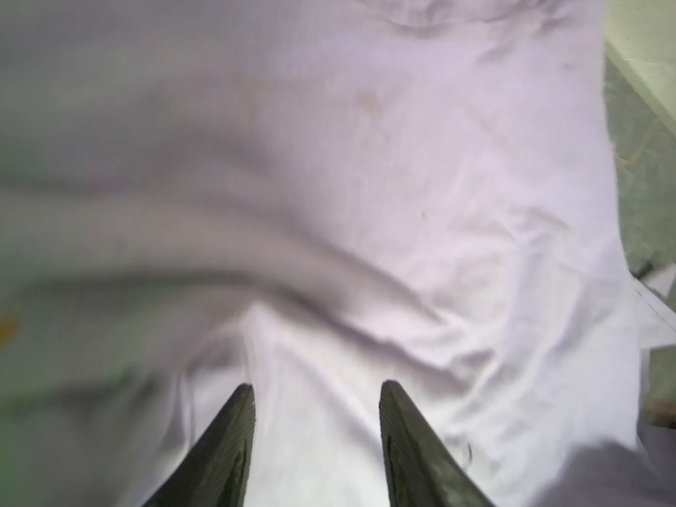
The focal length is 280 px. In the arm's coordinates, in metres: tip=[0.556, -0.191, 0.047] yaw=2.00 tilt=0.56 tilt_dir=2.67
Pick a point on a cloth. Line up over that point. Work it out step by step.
Cloth: pixel (300, 199)
Spot straight below the gripper: (289, 370)
Gap right in the picture ≈ 0.004 m
Gap up in the picture ≈ 0.064 m
Picture right, in the arm's axes = (cos(yaw), sin(yaw)) = (cos(2.00), sin(2.00)) = (-0.416, 0.909)
Picture up, in the arm's axes = (-sin(yaw), cos(yaw)) = (-0.909, -0.416)
Move = gap right × picture right + gap up × picture up = 0.004 × (-0.416, 0.909) + 0.064 × (-0.909, -0.416) = (-0.060, -0.023) m
Goal = tip + move = (0.556, -0.191) + (-0.060, -0.023) = (0.496, -0.214) m
Distance to move = √((-0.060)² + (-0.023)²) = 0.064 m
Lined up before moving (within 0.02 m)? 0.064 ≥ 0.02, so no
